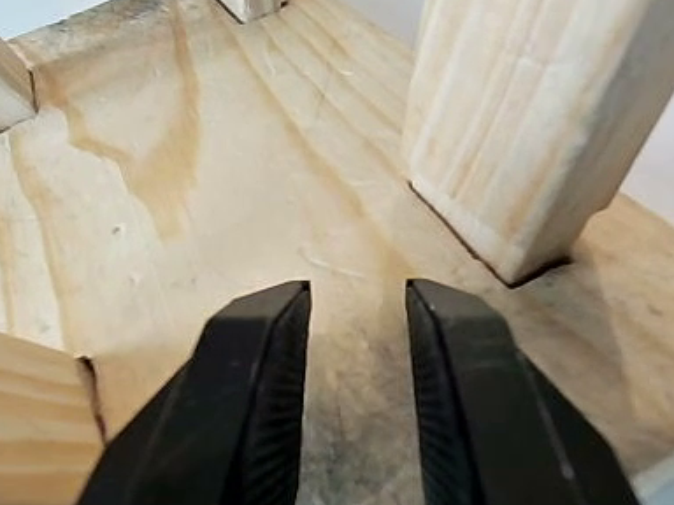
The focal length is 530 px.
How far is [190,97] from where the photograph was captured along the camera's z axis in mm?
183

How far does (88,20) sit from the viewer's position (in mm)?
237

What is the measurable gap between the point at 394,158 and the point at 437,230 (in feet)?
0.097

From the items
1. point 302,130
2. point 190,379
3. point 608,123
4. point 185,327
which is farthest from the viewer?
point 302,130

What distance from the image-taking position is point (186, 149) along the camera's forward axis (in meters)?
0.163

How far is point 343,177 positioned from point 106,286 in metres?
0.065

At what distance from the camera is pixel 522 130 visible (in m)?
0.099

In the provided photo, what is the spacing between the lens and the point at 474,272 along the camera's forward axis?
11.1 cm

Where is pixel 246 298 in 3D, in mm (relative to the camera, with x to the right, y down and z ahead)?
(-15, 8, 88)

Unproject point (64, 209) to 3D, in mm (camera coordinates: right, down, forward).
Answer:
(-78, -12, 155)

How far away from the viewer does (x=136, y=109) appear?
18.4cm

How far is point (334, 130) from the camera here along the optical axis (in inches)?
6.12

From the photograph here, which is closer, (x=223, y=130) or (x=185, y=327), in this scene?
(x=185, y=327)

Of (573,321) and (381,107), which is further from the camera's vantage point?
(381,107)

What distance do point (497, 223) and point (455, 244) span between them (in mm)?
12

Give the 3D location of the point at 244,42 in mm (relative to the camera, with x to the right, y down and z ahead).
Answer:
(-34, -78, 200)

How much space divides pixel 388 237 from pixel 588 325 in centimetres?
4.7

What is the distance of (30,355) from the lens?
10.4 centimetres

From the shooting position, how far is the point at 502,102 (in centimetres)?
10.1

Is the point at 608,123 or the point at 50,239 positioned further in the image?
the point at 50,239

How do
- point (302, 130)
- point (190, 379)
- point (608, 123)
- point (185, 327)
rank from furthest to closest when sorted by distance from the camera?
1. point (302, 130)
2. point (185, 327)
3. point (608, 123)
4. point (190, 379)

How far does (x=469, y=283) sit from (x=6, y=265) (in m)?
0.120

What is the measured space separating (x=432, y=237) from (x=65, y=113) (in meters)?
0.143
